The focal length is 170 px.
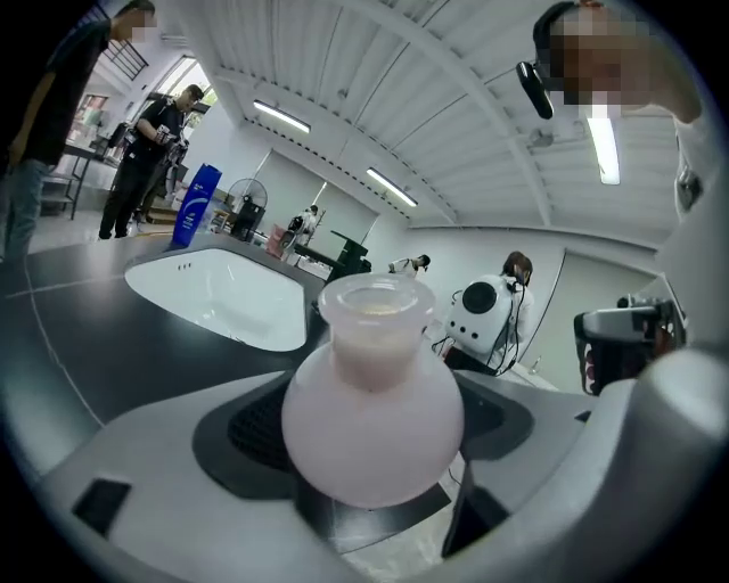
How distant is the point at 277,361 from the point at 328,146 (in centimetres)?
437.5

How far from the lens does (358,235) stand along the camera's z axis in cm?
484.9

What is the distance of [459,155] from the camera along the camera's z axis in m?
1.834

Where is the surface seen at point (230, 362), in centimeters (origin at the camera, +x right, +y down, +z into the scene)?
(-13.4, 7.1, 13.3)

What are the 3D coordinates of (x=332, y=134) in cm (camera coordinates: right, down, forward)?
(-70.6, -298.1, 260.4)

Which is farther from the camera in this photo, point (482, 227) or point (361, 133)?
point (482, 227)

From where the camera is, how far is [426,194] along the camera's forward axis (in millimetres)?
2970

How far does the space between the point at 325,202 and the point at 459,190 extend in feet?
10.978

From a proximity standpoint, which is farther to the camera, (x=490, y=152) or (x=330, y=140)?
(x=330, y=140)

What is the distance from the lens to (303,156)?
3.571 m

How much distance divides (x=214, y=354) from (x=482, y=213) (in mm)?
3819

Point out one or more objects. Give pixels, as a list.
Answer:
- counter (80, 343)
- bottle (370, 399)

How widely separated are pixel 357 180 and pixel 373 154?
71.87 inches

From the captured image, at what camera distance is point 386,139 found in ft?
7.232

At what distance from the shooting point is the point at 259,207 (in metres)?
3.200

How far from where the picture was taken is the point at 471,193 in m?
2.435

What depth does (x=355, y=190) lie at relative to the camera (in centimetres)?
431.9

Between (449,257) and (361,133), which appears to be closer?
(361,133)
